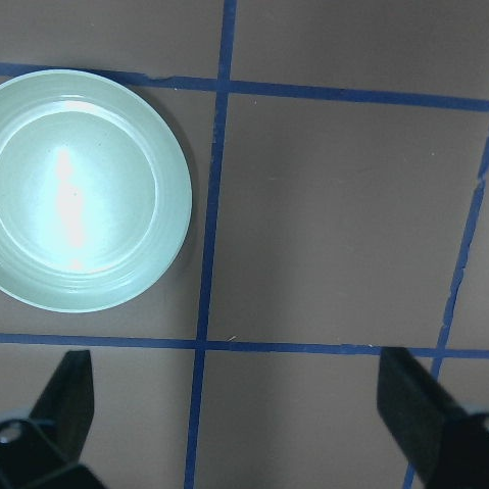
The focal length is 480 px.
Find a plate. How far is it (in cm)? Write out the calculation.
Pixel: (67, 191)
Edges: (14, 296), (119, 85)
Span in the image = sqrt((119 - 14)**2 + (296 - 85)**2) = 236 px
Real span ~ 19.6 cm
Distance from the camera = focal length * real span / span in the image = 480 * 19.6 / 236 = 39.9 cm
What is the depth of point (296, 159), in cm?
41.2
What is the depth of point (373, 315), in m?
0.459
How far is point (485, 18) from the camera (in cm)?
38.8
